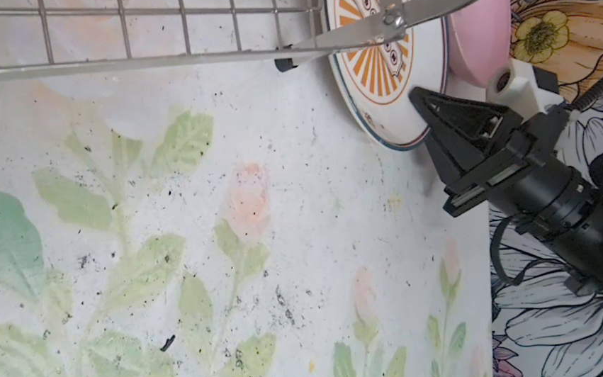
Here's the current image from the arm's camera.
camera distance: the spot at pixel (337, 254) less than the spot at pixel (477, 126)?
yes

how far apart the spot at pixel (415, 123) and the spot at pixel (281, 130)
about 17.6cm

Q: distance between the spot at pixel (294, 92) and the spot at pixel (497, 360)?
about 55.4cm

